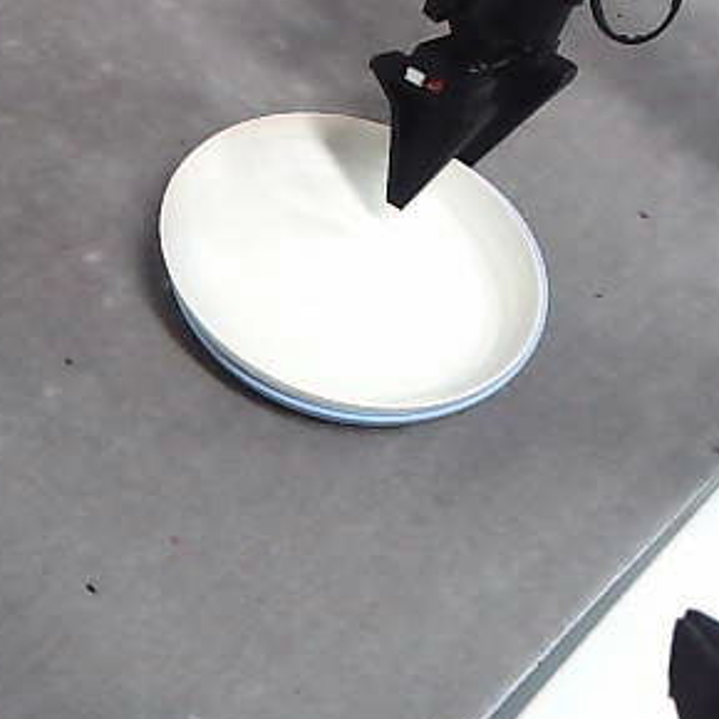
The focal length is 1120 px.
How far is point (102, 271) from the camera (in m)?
0.592
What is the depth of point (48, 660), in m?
0.469
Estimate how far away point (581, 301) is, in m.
0.620
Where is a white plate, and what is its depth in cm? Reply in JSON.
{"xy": [353, 308], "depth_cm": 58.6}
